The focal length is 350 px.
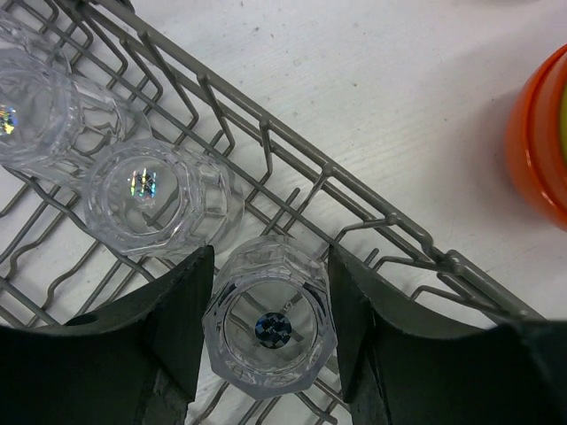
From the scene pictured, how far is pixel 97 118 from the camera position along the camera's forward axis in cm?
15.7

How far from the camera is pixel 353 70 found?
8.78 inches

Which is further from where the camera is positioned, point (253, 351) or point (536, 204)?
point (536, 204)

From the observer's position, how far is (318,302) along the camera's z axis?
0.131 metres

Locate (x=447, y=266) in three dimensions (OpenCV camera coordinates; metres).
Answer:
(0.058, 0.018, 0.125)

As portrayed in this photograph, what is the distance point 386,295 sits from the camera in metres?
0.092

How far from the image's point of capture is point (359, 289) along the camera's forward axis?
0.095 meters

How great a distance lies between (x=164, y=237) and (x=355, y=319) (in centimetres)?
8.4

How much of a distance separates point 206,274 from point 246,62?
0.149m

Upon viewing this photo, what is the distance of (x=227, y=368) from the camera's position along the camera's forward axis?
0.132 m

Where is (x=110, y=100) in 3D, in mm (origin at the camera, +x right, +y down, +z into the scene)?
(-88, -56, 168)

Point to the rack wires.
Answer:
(372, 199)

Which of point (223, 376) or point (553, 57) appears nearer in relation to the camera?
point (223, 376)

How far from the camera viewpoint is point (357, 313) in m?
0.094

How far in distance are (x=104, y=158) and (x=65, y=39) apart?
13.2cm

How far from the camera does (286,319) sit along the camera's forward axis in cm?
13.3

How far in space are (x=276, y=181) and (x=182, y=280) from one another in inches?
4.74

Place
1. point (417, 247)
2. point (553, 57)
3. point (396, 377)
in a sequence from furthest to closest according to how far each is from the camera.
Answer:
point (417, 247), point (553, 57), point (396, 377)
